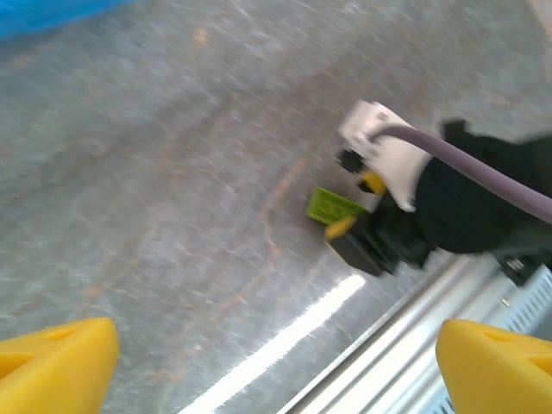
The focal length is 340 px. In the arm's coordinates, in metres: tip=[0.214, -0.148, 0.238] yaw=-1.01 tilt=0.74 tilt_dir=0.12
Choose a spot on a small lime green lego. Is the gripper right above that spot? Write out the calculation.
Small lime green lego: at (329, 207)
Going straight down, the gripper lands at: (186, 295)
Offset right in the image ≈ 0.141 m
Offset up in the image ≈ 0.086 m
Image right, in the arm's axes = (cos(yaw), sin(yaw)) = (cos(-1.01), sin(-1.01)) = (0.532, -0.847)
Image up, in the arm's axes = (-sin(yaw), cos(yaw)) = (0.847, 0.532)
Move = offset right × image right + offset up × image up = 0.141 × (0.532, -0.847) + 0.086 × (0.847, 0.532) = (0.148, -0.074) m
Target = tip + move = (0.214, -0.148) + (0.148, -0.074) = (0.362, -0.222) m
Length of the move = √(0.148² + (-0.074)²) = 0.165 m
Lined up (within 0.02 m)? 0.165 ≥ 0.02, so no
